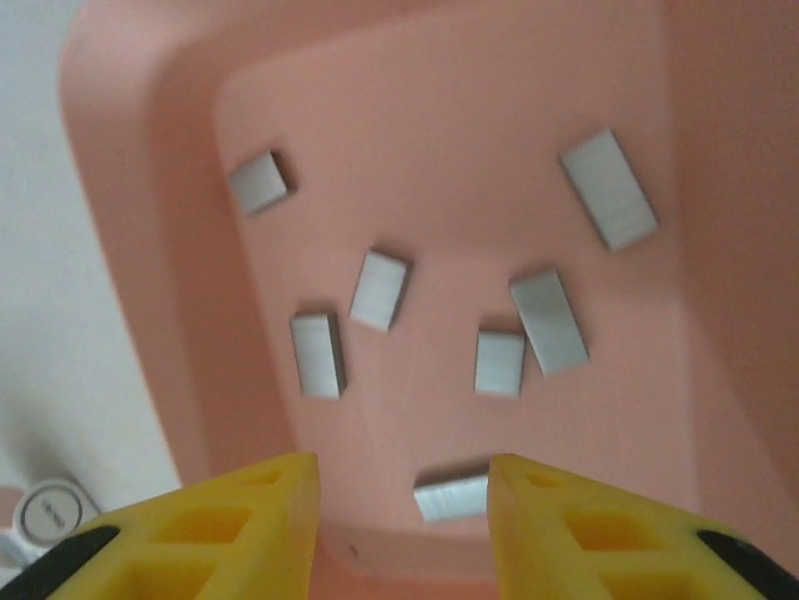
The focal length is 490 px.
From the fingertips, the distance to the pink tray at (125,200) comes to 0.085 meters.
